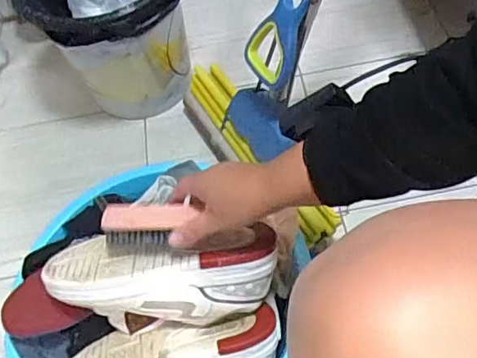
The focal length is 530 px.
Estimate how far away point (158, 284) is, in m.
0.556
